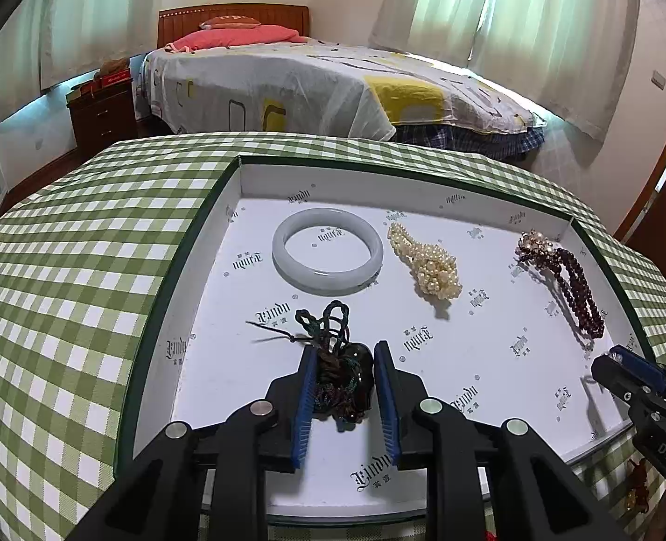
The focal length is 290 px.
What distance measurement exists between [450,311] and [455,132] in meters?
0.592

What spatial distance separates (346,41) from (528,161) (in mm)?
1672

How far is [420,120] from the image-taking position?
477mm

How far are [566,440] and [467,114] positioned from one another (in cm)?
71.4

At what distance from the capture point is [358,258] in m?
0.182

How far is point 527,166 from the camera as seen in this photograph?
1338 millimetres

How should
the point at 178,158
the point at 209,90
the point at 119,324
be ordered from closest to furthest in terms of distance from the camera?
the point at 119,324 → the point at 178,158 → the point at 209,90

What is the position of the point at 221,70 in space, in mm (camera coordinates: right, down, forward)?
(-321, -569, 621)

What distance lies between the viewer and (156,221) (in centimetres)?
19.0

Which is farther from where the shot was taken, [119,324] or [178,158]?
[178,158]

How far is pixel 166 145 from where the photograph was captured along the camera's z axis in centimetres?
34.4

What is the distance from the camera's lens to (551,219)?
22.6 cm

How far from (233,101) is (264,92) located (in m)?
0.157

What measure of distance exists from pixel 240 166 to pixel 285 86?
0.398 metres

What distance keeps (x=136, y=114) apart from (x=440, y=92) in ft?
6.692

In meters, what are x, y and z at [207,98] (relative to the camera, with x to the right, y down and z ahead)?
(-0.397, -0.541, 0.718)

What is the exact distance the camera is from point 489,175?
367 millimetres

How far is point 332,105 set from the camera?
41.9cm

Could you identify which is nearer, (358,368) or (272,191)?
(358,368)

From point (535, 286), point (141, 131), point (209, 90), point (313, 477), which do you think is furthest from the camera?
point (141, 131)

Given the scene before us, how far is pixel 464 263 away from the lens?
194 mm

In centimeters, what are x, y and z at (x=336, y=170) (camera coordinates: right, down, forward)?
(0.2, -7.5, 20.6)

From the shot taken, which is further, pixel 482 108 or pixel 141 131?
pixel 141 131
